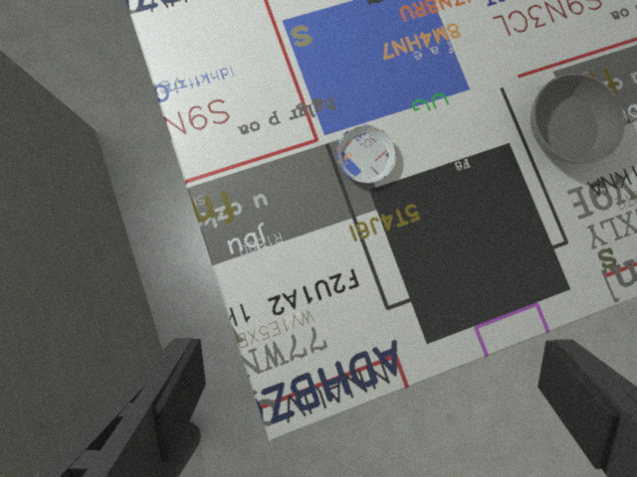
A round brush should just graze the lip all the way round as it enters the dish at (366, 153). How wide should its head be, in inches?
2.0
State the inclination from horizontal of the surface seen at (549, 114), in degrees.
0
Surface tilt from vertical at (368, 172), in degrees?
89
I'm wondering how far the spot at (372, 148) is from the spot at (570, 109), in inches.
7.4
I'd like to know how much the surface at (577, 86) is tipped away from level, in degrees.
62
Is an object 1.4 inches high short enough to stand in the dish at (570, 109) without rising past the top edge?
no
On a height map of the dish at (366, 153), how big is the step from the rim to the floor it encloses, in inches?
0.3
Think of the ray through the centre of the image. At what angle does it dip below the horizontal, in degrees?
81
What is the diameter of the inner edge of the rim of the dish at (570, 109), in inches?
3.1
